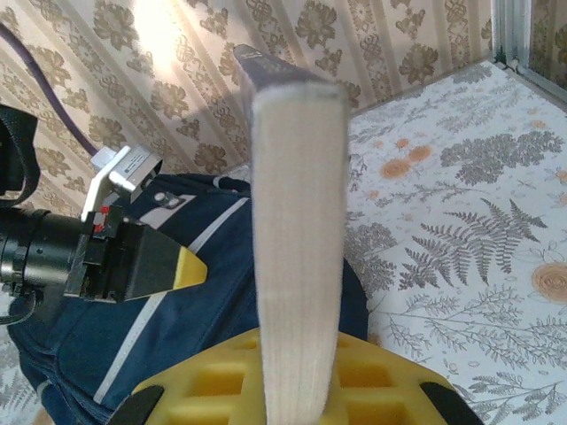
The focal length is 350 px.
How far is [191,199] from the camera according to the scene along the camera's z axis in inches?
17.26

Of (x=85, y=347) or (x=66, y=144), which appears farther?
(x=66, y=144)

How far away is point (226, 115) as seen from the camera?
0.641 meters

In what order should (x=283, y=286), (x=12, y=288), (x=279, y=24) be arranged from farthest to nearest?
(x=279, y=24), (x=12, y=288), (x=283, y=286)

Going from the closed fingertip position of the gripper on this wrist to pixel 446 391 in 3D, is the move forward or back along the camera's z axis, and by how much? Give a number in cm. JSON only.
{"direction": "back", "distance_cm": 3.3}

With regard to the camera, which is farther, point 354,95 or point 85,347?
point 354,95

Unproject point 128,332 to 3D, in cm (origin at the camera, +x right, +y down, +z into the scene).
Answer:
(-13.4, 10.2, 29.1)

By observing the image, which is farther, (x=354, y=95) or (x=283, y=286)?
(x=354, y=95)

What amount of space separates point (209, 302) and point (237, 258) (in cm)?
4.5

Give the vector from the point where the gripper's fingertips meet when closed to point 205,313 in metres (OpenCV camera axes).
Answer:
(-0.067, 0.047, 0.189)

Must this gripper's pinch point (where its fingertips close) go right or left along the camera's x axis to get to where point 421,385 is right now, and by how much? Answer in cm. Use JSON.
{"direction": "right", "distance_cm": 2.3}

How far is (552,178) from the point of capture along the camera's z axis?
1.223ft

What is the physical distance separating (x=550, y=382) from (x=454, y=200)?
0.675ft

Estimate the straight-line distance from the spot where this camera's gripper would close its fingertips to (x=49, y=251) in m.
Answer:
0.224

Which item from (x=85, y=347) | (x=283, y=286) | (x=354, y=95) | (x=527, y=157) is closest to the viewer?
(x=283, y=286)

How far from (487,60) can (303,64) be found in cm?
31.4

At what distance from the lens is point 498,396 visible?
0.877 ft

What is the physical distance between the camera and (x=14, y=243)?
9.25 inches

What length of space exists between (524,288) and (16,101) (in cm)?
78.6

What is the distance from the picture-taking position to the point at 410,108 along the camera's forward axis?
56.4cm

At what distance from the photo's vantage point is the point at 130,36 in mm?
541

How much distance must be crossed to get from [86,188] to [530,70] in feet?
2.743

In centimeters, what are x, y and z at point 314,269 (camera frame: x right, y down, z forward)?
(0.4, 0.7, 4.5)

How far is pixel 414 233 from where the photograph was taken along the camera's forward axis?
0.401 meters

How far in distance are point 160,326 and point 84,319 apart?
10.8 centimetres

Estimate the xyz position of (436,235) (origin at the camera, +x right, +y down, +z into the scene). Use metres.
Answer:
(0.169, 0.026, 0.387)

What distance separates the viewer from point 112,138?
2.146ft
